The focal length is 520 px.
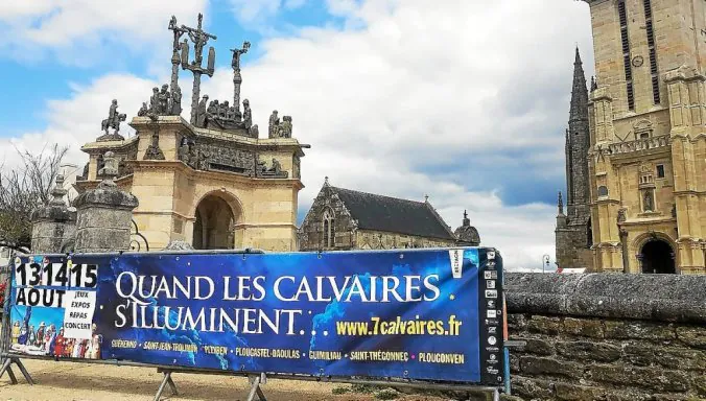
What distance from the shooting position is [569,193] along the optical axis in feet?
213

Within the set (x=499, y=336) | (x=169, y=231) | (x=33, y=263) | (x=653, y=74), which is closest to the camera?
(x=499, y=336)

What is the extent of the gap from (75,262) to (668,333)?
673 cm

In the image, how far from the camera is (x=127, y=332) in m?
6.14

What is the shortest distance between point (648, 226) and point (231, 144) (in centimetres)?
3869

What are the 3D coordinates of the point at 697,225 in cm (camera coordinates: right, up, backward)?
(2633, -188, -3941)

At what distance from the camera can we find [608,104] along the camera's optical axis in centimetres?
4597

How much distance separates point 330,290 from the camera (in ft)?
17.5

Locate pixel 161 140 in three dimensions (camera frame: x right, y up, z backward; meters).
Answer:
(-5.08, 1.59, -13.66)

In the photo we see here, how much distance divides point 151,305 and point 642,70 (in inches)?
1953

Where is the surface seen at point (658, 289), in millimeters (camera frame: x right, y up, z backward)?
(2949, -862, -4973)

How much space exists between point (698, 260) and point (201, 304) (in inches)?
1692

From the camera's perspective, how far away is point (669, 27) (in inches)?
1722

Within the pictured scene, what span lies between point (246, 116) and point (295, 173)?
8.18 ft

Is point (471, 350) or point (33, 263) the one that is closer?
point (471, 350)

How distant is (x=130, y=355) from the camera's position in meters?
6.07

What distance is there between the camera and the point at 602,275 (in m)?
5.45

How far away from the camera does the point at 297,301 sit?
5.45 meters

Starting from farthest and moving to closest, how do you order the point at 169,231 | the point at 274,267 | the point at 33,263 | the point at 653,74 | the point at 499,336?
the point at 653,74, the point at 169,231, the point at 33,263, the point at 274,267, the point at 499,336

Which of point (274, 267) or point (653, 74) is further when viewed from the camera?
point (653, 74)

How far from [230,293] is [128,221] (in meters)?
4.59

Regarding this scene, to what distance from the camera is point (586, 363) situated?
5102 mm

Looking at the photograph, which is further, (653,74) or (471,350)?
(653,74)
